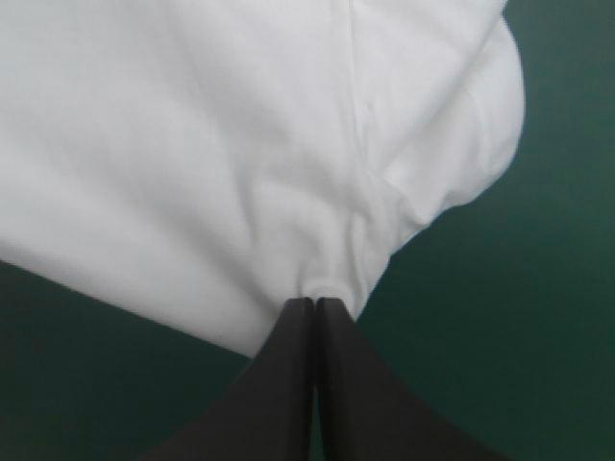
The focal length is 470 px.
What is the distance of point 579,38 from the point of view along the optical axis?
0.160 metres

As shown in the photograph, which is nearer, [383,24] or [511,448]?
[383,24]

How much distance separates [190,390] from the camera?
0.743 feet

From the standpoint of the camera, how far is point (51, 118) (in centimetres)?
16.7

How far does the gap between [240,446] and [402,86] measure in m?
0.126

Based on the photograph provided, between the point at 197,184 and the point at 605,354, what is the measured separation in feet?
0.580

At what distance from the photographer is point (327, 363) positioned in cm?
9.3

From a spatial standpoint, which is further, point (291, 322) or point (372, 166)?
point (372, 166)

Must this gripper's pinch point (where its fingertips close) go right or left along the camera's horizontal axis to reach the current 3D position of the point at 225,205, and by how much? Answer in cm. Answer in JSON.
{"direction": "left", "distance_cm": 2.9}

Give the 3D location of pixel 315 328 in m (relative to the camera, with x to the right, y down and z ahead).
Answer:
(0.002, 0.027, 0.106)

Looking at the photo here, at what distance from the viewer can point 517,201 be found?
179 mm

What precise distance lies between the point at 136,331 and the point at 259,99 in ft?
0.414

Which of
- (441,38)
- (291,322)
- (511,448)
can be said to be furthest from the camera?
(511,448)

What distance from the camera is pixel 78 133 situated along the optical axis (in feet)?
0.549

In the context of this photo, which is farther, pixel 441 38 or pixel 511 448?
pixel 511 448

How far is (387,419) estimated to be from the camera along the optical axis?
6.9 cm

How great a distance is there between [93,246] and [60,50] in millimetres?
70

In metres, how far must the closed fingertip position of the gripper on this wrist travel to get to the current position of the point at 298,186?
0.054

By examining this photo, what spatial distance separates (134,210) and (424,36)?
115mm

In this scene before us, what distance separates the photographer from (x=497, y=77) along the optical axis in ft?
0.528

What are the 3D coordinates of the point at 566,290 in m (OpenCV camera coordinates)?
(0.102, 0.032, 0.189)

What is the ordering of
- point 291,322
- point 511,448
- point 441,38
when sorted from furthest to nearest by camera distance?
1. point 511,448
2. point 441,38
3. point 291,322

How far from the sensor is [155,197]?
166 millimetres

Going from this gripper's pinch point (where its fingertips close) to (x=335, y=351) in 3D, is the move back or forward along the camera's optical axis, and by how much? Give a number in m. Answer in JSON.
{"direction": "back", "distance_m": 0.031}

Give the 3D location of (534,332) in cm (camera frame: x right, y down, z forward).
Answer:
(9.3, 5.1, 19.6)

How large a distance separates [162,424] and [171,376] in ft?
0.095

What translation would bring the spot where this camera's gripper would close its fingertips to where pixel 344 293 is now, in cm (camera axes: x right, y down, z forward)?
(1.1, -0.5, 2.6)
